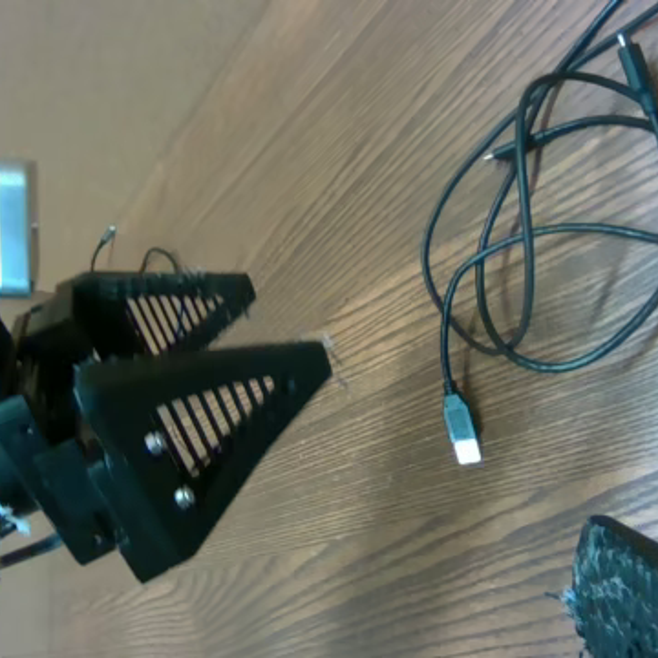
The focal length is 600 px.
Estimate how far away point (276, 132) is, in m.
0.57
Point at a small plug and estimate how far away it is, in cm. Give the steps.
Pixel: (459, 419)
Endpoints: (451, 394), (470, 463)
Span in the image = sqrt((470 - 451)^2 + (463 - 394)^2) = 72 px
Real span ≈ 4.2 cm
Distance from the camera = focal length * real span / span in the image = 600 * 4.2 / 72 = 35.0 cm
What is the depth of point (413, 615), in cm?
36.9
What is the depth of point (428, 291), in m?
0.39
